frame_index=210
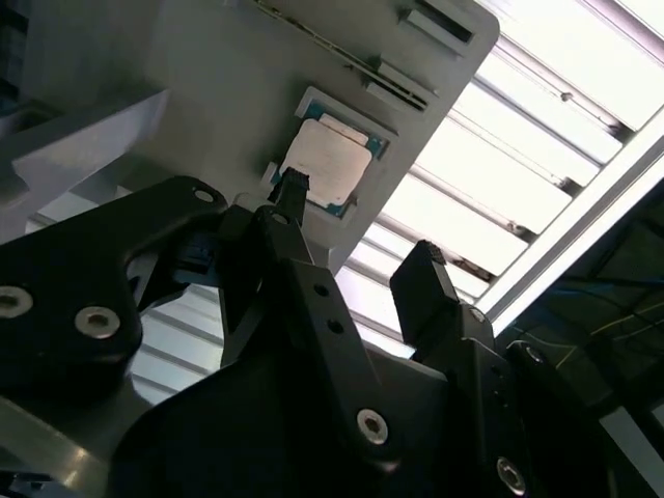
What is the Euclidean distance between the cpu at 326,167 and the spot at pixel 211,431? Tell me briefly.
They're about 7.3 in apart.
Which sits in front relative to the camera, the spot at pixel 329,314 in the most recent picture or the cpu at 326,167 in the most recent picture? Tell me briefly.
The closer one is the spot at pixel 329,314 in the most recent picture.
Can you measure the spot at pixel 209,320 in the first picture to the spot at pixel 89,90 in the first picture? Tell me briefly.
Close to 7.0 in.
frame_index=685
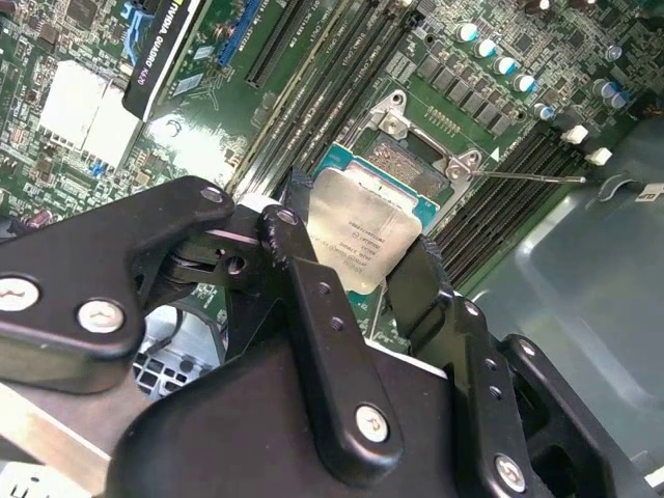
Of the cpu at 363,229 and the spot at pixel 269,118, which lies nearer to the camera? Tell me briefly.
Should be the cpu at 363,229.
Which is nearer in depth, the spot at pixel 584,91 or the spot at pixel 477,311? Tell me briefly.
It looks like the spot at pixel 477,311 is nearer.
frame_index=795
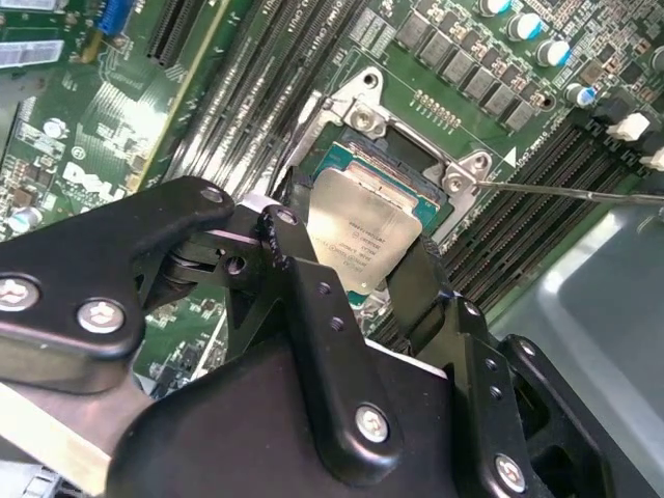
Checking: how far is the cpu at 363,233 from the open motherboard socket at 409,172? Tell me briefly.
They're about 1.4 in apart.
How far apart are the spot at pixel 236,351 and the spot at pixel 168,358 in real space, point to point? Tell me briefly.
Best guess: 5.4 in.
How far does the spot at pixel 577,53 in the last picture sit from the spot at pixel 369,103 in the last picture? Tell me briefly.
Estimated: 3.1 in.
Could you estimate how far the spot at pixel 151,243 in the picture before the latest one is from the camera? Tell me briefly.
Close to 3.2 in.
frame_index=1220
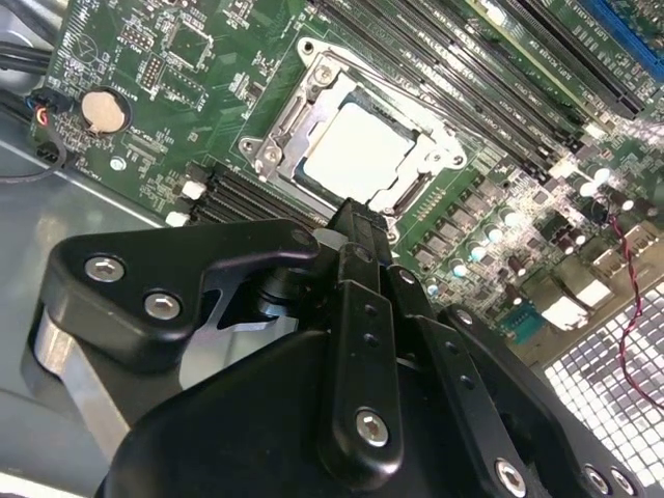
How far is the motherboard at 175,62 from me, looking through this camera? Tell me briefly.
Estimated at 7.6 in.
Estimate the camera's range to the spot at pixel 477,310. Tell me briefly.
Around 10.7 in.
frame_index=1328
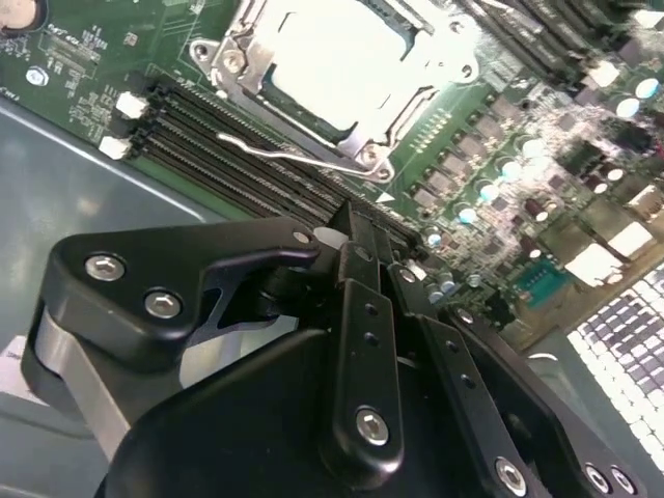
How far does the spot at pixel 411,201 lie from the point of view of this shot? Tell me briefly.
The camera is 8.1 in from the spot at pixel 411,201.
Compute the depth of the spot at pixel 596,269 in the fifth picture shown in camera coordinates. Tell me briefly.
7.7 in, roughly.
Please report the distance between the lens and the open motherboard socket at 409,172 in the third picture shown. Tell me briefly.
Somewhere near 6.5 in.
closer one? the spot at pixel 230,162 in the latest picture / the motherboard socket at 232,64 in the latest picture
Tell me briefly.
The motherboard socket at 232,64 in the latest picture, I think.
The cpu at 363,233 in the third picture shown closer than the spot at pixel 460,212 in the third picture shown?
yes
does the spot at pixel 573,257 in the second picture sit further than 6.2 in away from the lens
yes
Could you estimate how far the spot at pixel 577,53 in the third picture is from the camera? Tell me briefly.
I'd estimate 5.9 in.
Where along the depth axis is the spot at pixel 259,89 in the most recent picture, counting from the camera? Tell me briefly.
Somewhere near 6.7 in.
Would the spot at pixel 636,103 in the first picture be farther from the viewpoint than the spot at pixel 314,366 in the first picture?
yes
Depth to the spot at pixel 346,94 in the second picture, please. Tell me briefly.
It's roughly 8.7 in from the lens.
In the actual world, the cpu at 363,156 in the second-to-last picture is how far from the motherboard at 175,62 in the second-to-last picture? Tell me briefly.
~3.9 in
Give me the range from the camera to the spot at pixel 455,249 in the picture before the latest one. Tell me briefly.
9.7 in, roughly.
